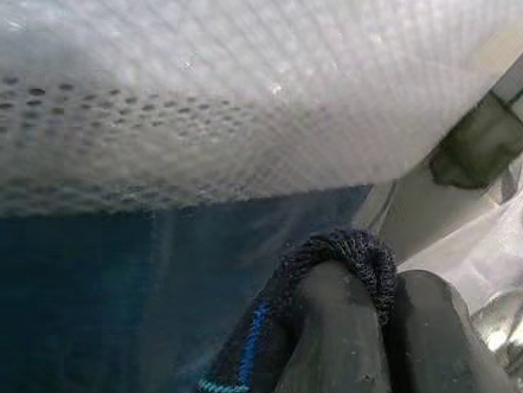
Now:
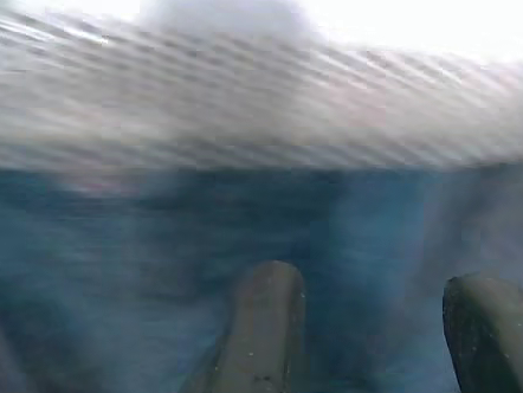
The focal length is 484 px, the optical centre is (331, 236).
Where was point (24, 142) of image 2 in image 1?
out of view
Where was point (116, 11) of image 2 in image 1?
out of view
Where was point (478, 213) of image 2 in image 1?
[231, 258]
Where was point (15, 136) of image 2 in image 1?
out of view
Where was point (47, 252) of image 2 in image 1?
out of view
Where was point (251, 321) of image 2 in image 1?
on the gripper
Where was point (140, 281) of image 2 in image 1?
out of view
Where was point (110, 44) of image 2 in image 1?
out of view
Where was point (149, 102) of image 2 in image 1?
out of view
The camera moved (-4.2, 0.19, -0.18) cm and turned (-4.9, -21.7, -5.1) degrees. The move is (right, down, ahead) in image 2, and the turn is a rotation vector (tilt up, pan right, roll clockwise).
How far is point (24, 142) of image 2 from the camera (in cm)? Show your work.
Same point in image 1: out of view, so can't triangulate
Estimated depth ≈ 17.5 cm
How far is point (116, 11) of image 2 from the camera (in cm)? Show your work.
Same point in image 1: out of view, so can't triangulate
Estimated depth ≈ 14.2 cm
